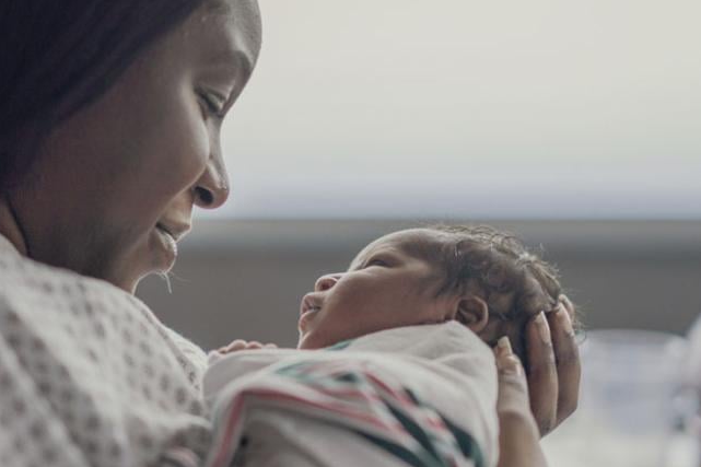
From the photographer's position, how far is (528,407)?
38.0 inches

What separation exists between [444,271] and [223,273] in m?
1.05

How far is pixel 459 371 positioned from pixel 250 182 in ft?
4.01

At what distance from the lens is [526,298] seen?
106cm

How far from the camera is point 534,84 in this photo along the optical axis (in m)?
1.99

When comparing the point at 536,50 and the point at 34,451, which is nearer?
the point at 34,451

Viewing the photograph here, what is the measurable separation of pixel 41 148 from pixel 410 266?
335 millimetres

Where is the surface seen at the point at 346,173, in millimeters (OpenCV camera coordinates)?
(-6, -84, 2043)

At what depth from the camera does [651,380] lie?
5.74 ft

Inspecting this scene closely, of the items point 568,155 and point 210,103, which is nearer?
point 210,103

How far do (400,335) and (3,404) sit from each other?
13.0 inches

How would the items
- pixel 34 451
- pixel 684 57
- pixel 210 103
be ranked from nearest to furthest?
pixel 34 451, pixel 210 103, pixel 684 57

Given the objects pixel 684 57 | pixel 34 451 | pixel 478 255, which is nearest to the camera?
pixel 34 451

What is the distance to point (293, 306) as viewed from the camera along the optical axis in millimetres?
2067

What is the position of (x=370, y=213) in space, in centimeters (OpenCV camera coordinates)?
(3, -3, 203)

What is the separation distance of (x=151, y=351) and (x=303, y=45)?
4.04 feet

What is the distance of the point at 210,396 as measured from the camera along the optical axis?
2.88 feet

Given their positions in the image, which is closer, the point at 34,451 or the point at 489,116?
the point at 34,451

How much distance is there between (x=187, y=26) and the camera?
2.77 ft

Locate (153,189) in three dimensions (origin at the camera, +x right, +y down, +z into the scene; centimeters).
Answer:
(-11, -3, 84)

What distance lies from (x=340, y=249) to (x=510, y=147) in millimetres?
275

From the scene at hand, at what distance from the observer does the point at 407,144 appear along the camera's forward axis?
6.64ft

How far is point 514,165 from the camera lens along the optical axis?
2.03 m
